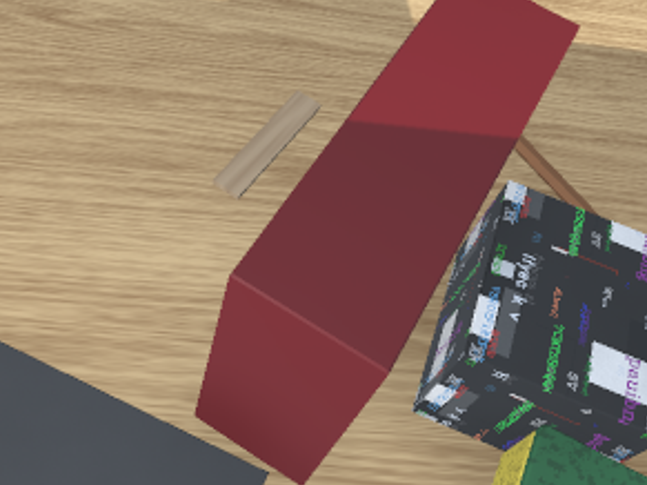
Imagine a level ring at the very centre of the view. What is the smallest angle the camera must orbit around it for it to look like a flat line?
approx. 56 deg
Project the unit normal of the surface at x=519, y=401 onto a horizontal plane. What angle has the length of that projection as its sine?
approx. 90 deg
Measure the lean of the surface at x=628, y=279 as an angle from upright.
approx. 90 deg
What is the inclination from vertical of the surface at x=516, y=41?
approx. 90 deg
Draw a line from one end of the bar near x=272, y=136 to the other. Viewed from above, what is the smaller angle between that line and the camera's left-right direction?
approx. 58 deg
